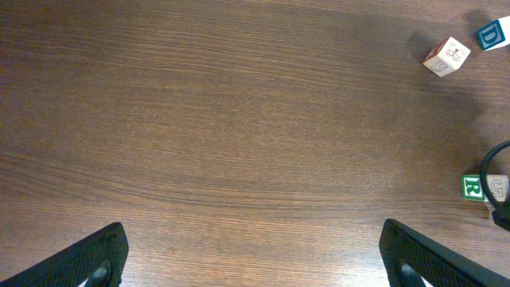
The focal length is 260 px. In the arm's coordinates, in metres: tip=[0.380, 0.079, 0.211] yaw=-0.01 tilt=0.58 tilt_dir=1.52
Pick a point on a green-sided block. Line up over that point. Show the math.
Green-sided block: at (472, 186)
Where the gripper would land: (248, 194)
Error right in the picture ≈ 0.277 m
Error up in the picture ≈ 0.012 m
Picture right, in the arm's axes = (cos(yaw), sin(yaw)) = (cos(-0.01), sin(-0.01)) = (1.000, -0.010)
Picture up, in the arm's axes = (-sin(yaw), cos(yaw)) = (0.010, 1.000)
Move = error right · picture right + error up · picture up = 0.277 · (1.000, -0.010) + 0.012 · (0.010, 1.000) = (0.277, 0.009) m
New position = tip + move = (0.380, 0.079) + (0.277, 0.009) = (0.657, 0.088) m
Length of the move = √(0.277² + 0.009²) = 0.277 m
Lined up before moving (within 0.02 m)? 0.277 ≥ 0.02, so no
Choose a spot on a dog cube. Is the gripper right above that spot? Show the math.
Dog cube: at (445, 59)
Where the gripper would land: (248, 194)
Error right in the picture ≈ 0.236 m
Error up in the picture ≈ 0.166 m
Picture right, in the arm's axes = (cos(yaw), sin(yaw)) = (cos(-0.01), sin(-0.01)) = (1.000, -0.010)
Picture up, in the arm's axes = (-sin(yaw), cos(yaw)) = (0.010, 1.000)
Move = error right · picture right + error up · picture up = 0.236 · (1.000, -0.010) + 0.166 · (0.010, 1.000) = (0.238, 0.164) m
New position = tip + move = (0.380, 0.079) + (0.238, 0.164) = (0.618, 0.243) m
Length of the move = √(0.238² + 0.164²) = 0.289 m
Lined up (within 0.02 m)? 0.289 ≥ 0.02, so no
